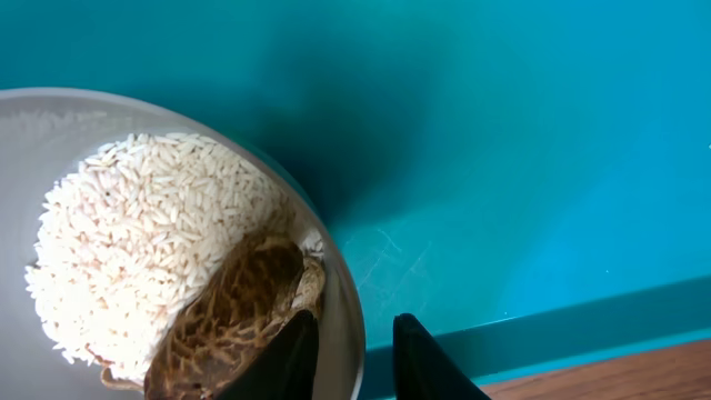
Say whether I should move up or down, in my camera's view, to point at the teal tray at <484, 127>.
Up

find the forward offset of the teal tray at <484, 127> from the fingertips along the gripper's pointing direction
4.4 cm

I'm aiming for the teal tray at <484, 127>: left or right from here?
Right

